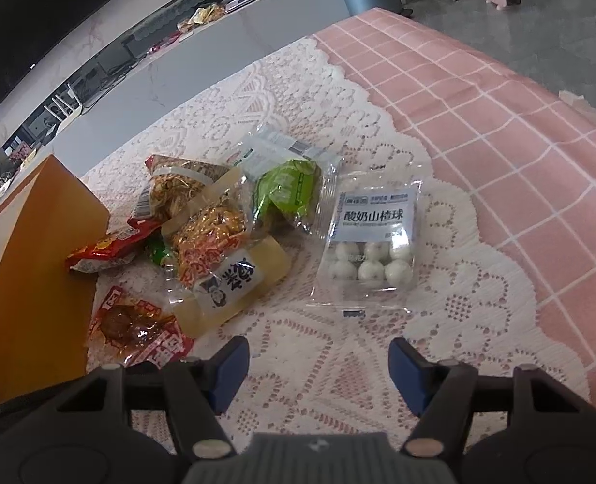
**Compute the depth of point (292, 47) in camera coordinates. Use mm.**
507 millimeters.

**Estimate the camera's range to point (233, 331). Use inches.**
9.5 inches.

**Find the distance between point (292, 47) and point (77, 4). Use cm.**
152.3 centimeters.

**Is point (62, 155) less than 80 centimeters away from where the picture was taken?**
No.

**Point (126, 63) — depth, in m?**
1.641 meters.

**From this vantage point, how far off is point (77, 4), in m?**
1.209 meters.

